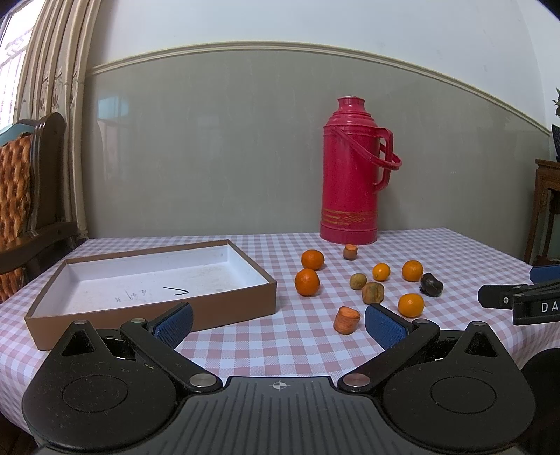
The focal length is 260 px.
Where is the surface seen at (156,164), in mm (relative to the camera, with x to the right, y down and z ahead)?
(-349, -218, 659)

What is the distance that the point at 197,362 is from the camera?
0.238 m

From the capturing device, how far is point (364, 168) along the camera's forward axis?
57.2cm

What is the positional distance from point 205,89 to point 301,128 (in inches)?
11.56

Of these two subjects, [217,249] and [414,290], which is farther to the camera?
[217,249]

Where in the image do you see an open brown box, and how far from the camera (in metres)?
(151, 280), 0.406 metres

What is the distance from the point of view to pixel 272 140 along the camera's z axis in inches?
26.70

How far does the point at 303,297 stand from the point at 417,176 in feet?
2.033

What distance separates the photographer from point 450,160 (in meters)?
0.742

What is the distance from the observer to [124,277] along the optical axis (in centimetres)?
41.0

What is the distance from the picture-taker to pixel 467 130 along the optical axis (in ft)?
2.354

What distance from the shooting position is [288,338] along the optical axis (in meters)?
0.283

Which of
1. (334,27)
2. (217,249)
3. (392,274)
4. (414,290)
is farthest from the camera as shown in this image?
(334,27)

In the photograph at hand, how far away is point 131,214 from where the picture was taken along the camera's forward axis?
688 mm

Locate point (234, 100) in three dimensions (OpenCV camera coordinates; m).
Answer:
(-0.126, -0.387, 0.636)

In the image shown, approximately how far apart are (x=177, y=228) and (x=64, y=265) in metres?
0.388

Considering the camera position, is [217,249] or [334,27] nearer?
[217,249]

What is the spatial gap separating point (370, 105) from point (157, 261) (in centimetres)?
70.1
